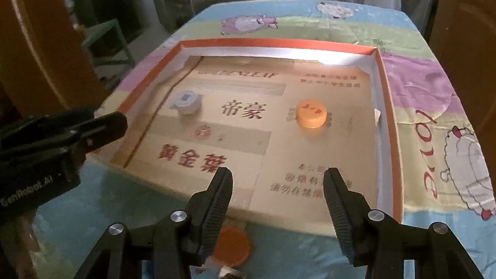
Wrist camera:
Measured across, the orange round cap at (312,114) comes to 30 mm.
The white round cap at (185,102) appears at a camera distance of 236 mm.
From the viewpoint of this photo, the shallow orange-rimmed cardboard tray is 207 mm away.
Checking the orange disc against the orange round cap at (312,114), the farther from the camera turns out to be the orange round cap.
